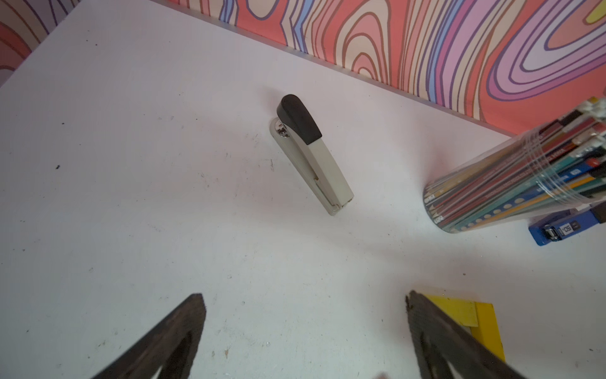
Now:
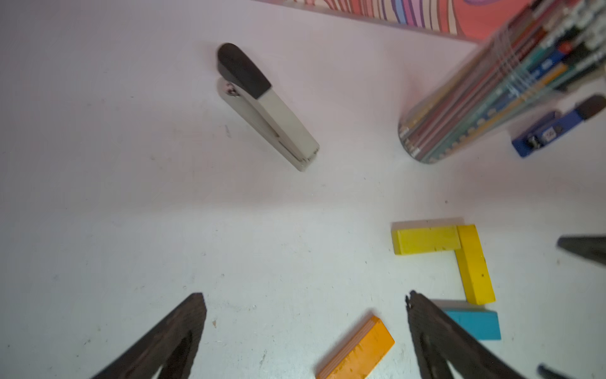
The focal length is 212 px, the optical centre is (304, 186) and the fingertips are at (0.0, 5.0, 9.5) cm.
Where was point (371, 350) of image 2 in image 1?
out of view
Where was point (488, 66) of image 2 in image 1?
[519, 161]
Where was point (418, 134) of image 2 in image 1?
[443, 203]
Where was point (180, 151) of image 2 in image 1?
[227, 174]
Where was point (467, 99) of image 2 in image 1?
[497, 184]
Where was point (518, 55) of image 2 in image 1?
[549, 158]
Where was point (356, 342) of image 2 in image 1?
out of view
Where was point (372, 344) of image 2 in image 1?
out of view
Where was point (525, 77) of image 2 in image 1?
[554, 178]
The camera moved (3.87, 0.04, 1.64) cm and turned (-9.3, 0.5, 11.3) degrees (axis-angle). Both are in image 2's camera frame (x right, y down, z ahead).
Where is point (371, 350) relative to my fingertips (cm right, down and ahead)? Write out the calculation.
Same point in image 1: out of view, so can't triangulate
Estimated depth ≈ 21.8 cm
Right of the camera ≈ 6.9 cm
Down from the camera ≈ 15.8 cm
Offset = (right, down, depth) - fingertips = (6.9, 15.8, 21.8) - (0.0, 5.0, 9.5) = (6.9, 10.8, 12.3) cm
Between the fingers? no
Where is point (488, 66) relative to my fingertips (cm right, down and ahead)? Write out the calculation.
Same point in image 1: (519, 161)
Lens distortion: small
Corrected for the turn = (519, 161) rotated by (9.3, -0.5, -11.3) degrees = (513, 82)
Parallax in x = 513 - 488 = 25 px
Pixels from centre = 513 - 304 = 209 px
Depth = (focal length * move right - pixels from centre * move ahead) / parallax = (212 * 3.87 - 209 * 1.64) / 25 = (820.44 - 342.76) / 25 = 477.68 / 25 = 19.1 cm
Right of the camera ≈ 16.6 cm
Down from the camera ≈ -10.1 cm
Offset = (right, down, depth) - fingertips = (16.6, -10.1, 19.1) - (0.0, 5.0, 9.5) = (16.6, -15.1, 9.6) cm
Between the fingers? no
